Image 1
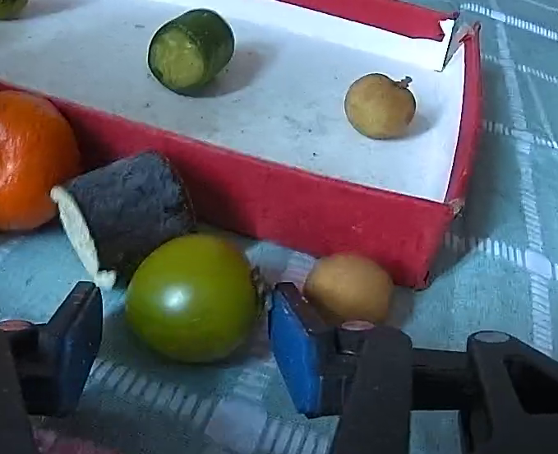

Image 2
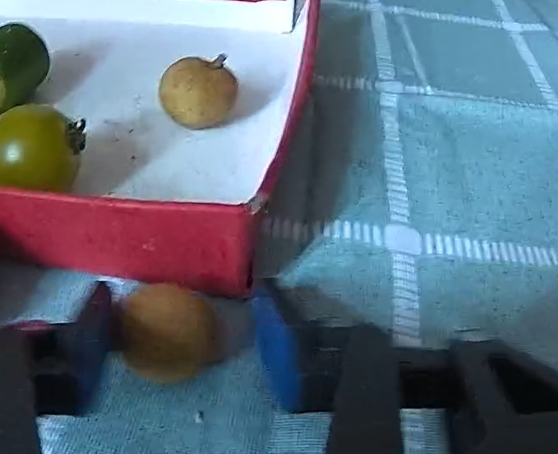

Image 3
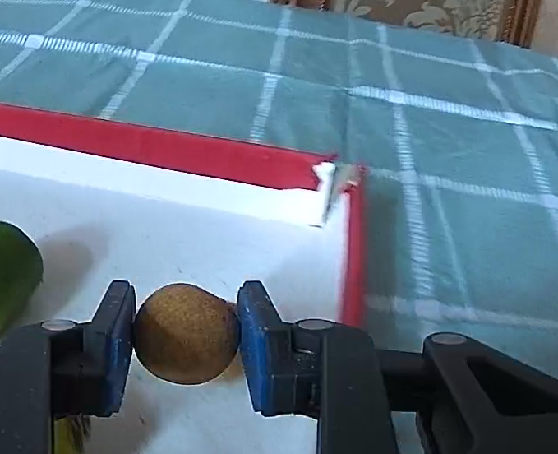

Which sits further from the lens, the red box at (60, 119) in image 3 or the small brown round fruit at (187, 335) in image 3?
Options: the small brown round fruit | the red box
the red box
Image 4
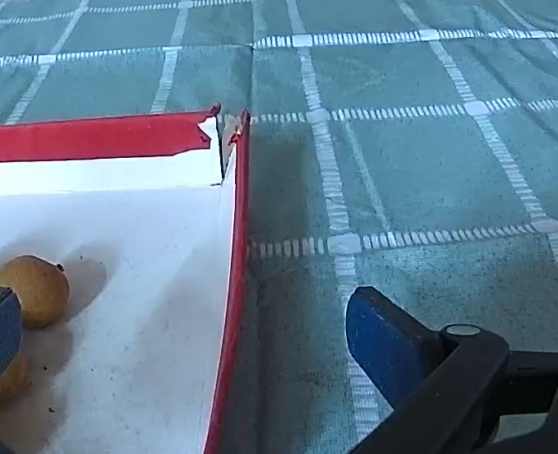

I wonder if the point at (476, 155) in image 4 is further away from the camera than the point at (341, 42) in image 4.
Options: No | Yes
No
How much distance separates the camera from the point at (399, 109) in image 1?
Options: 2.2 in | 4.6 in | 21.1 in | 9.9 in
9.9 in
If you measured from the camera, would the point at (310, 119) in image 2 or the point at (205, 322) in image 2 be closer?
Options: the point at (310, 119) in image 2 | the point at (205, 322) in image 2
the point at (205, 322) in image 2
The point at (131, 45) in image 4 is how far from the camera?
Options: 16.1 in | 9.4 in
16.1 in
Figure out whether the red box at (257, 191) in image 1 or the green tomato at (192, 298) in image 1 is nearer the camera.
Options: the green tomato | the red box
the green tomato
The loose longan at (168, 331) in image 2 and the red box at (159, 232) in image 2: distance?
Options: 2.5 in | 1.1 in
1.1 in
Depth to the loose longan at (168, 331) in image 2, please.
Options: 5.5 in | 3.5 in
5.5 in
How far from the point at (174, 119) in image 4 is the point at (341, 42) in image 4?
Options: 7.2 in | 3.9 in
7.2 in
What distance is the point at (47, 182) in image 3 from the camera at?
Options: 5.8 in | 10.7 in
10.7 in
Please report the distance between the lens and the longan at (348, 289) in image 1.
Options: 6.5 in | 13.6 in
6.5 in
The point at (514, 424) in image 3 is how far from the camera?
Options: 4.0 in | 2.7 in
2.7 in
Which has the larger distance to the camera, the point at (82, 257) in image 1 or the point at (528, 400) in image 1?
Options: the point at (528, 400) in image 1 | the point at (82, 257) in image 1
the point at (82, 257) in image 1
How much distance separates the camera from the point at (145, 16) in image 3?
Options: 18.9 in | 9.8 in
18.9 in
